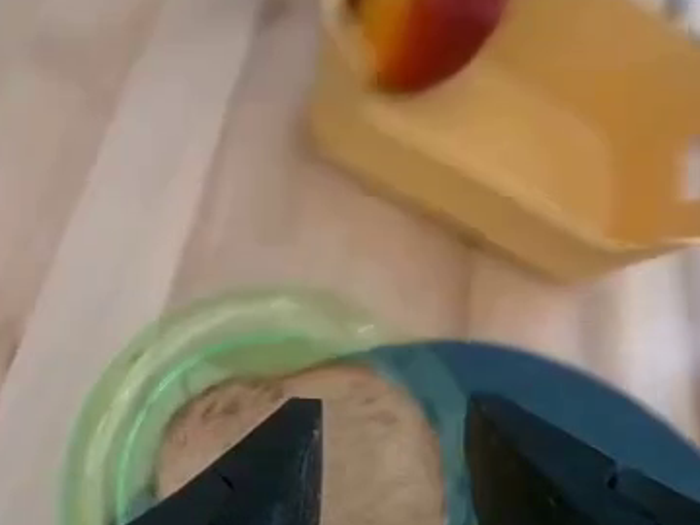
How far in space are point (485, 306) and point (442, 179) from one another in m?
0.066

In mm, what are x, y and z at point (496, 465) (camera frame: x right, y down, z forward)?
(22, 31, 93)

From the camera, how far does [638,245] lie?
0.283 m

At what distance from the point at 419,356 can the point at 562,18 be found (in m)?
0.214

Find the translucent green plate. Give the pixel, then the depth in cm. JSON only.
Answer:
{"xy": [121, 432], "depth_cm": 21.9}

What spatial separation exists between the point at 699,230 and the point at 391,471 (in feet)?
0.573

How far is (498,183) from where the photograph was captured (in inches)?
11.02

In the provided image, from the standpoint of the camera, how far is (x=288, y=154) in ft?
0.997

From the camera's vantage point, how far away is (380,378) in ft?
0.848

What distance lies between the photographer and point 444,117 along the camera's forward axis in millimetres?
350

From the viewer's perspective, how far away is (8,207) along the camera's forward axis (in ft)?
0.796

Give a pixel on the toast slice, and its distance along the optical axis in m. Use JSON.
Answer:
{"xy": [382, 477], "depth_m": 0.235}

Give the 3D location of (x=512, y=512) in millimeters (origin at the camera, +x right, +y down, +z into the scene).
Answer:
(23, 35, 87)

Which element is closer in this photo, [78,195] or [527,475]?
[527,475]

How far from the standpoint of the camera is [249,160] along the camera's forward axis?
294 millimetres

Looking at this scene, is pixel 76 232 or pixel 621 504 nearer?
pixel 621 504

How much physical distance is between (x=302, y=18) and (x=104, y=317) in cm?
20.1

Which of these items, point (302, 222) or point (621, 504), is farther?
point (302, 222)

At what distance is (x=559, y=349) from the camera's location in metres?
0.312
